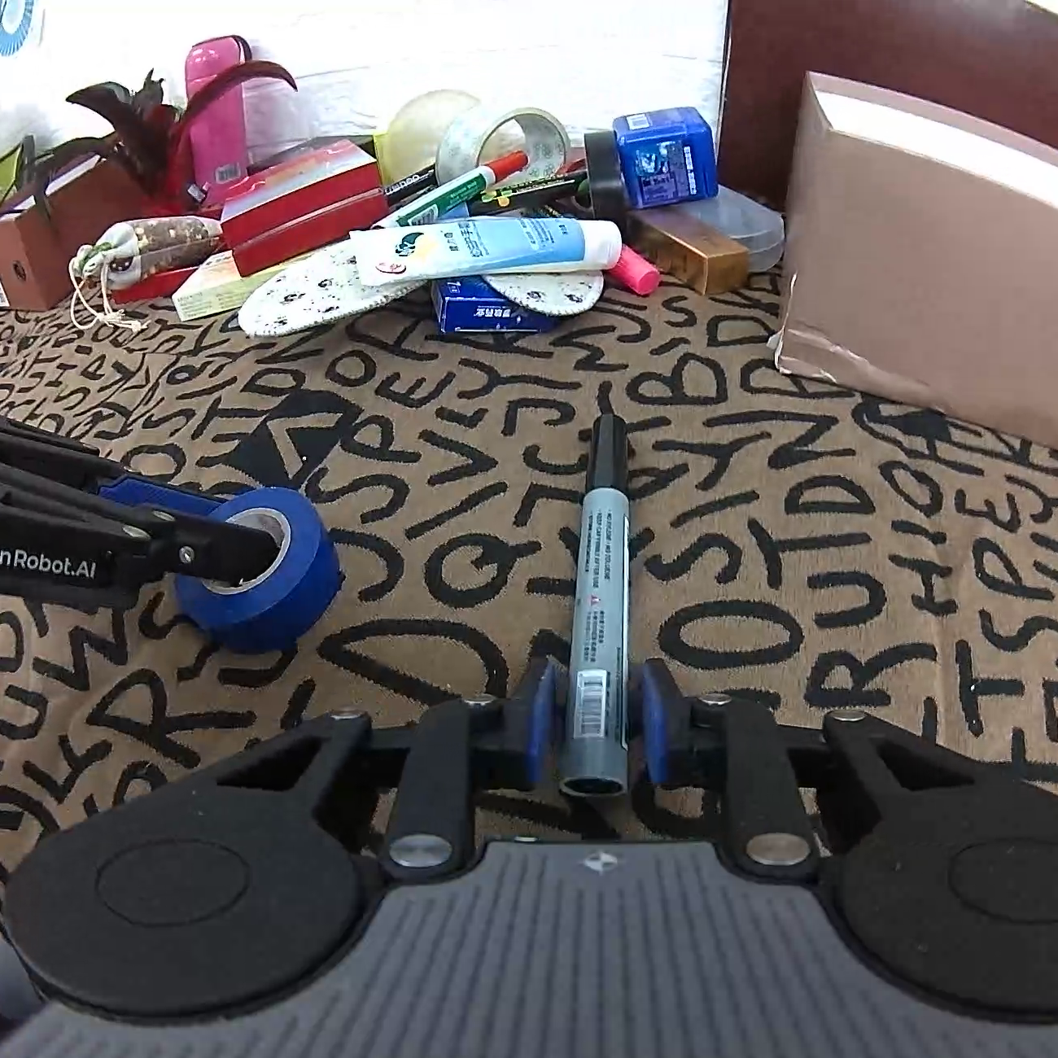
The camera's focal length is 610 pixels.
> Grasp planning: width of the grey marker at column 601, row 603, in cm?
Just about 1.6 centimetres.
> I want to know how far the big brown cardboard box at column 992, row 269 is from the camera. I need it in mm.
The big brown cardboard box at column 992, row 269 sits about 195 millimetres away.
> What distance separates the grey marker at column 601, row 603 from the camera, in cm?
Roughly 17.0 centimetres.
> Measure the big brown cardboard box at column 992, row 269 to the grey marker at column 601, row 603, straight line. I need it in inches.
I'd say 8.1 inches.
